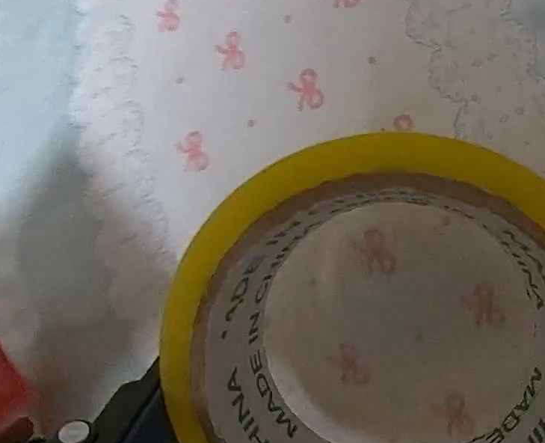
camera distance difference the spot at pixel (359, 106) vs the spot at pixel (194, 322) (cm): 5.2
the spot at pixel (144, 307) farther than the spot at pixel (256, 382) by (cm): 5.0
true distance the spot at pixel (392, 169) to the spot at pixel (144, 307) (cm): 12.1
